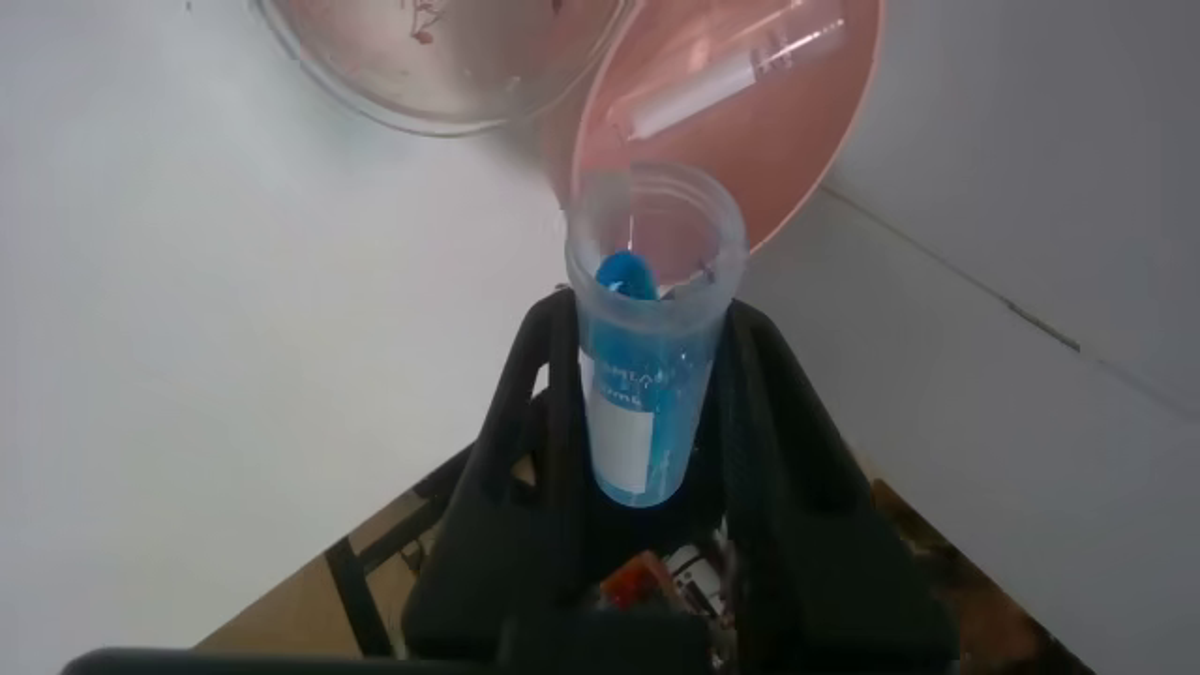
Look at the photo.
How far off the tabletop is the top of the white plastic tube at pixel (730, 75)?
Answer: ~5.4 cm
